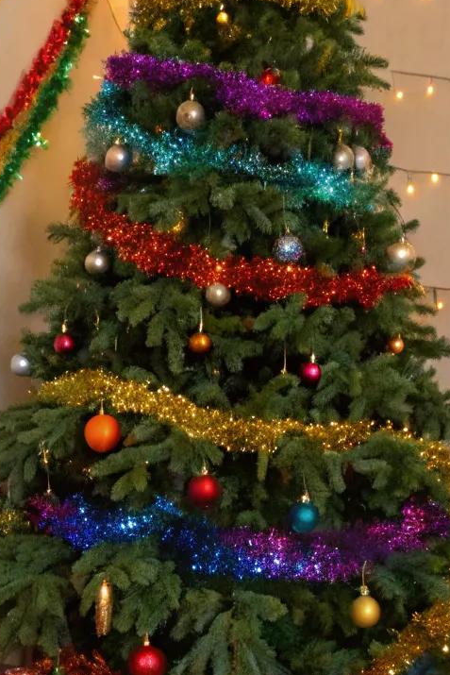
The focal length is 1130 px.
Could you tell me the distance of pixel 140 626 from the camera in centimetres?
231

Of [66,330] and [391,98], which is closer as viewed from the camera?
[66,330]

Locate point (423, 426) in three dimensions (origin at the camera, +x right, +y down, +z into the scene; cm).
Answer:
(45, 20, 263)

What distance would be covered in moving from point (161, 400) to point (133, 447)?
0.12 metres

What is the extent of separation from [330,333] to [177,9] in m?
0.84

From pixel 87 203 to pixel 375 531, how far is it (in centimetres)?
100

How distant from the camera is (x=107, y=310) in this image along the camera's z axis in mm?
2648

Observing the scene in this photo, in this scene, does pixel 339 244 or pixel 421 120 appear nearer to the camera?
pixel 339 244

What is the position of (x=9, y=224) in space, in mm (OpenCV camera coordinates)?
(-625, -329, 3247)

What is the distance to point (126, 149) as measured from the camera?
2607 millimetres

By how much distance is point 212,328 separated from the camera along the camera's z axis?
8.26 ft

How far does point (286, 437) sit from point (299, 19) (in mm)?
988

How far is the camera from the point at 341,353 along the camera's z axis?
251 centimetres

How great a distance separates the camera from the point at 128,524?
2484 mm

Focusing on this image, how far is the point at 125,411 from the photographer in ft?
8.05

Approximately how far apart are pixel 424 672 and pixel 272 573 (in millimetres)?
442

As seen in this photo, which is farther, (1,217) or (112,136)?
(1,217)

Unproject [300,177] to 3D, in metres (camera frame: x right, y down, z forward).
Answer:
(0.17, -0.36, 2.54)

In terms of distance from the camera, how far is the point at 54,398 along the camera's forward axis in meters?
2.57

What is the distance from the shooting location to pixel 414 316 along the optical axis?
3.36 metres

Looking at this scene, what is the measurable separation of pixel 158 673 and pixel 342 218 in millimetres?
1103
